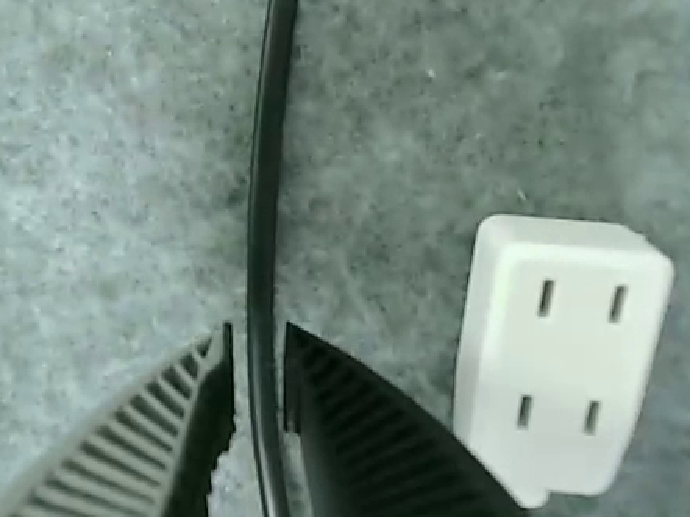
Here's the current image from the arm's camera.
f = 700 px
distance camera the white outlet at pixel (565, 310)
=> Maybe 12 cm.
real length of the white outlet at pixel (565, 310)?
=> 6 cm end to end.
